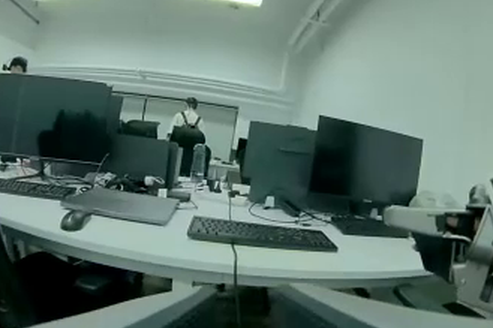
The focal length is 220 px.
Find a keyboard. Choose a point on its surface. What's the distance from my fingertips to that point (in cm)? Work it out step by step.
Where the fingertips would meet: pixel (263, 280), depth: about 11.0 cm
Keyboard: pixel (262, 234), depth: about 65.3 cm
Forward = object depth - fingertip depth = 65.3 - 11.0 = 54.3 cm
Right of the fingertips: about 3.7 cm
Down from the fingertips: about 11.6 cm
Distance = sqrt(forward^2 + right^2 + down^2) = sqrt(54.3^2 + 3.7^2 + 11.6^2) = 55.6 cm
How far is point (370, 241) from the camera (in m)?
0.763
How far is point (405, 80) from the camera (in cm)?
154.8
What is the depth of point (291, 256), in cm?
57.7
